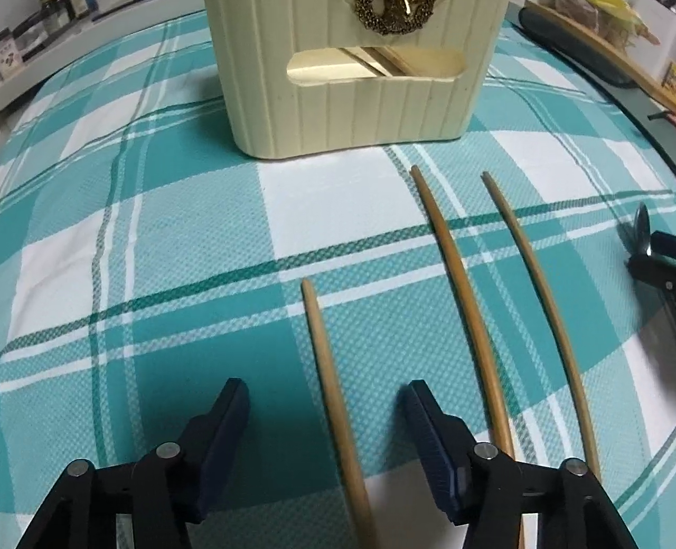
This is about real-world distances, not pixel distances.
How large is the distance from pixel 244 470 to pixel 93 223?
163 mm

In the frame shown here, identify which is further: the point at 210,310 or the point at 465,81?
the point at 465,81

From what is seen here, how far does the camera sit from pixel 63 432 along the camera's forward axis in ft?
0.317

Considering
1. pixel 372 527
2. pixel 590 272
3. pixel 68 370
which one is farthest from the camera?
pixel 590 272

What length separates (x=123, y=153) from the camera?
0.608 ft

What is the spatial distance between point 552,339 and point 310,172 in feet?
0.497

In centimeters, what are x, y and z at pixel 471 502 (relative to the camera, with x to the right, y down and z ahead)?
(3.3, 5.4, 5.9)

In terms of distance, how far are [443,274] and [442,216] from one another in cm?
3.2

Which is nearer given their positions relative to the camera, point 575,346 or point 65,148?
point 575,346

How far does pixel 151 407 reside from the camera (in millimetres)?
109

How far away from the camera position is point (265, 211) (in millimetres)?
159

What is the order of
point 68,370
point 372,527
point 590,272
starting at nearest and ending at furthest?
point 372,527
point 68,370
point 590,272

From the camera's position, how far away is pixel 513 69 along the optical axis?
11.46 inches

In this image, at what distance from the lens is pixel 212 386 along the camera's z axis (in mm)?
116

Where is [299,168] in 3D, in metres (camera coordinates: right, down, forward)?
(-0.021, -0.059, 0.175)

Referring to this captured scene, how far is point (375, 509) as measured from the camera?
0.312 feet

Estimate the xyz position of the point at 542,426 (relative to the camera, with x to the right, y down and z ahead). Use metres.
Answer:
(0.089, 0.062, 0.109)

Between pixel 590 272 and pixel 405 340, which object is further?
pixel 590 272

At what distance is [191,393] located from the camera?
4.47 inches

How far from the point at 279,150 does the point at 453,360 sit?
14.0 cm

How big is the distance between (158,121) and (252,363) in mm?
204

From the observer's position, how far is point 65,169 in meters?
0.183

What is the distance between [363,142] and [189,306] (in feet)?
0.432
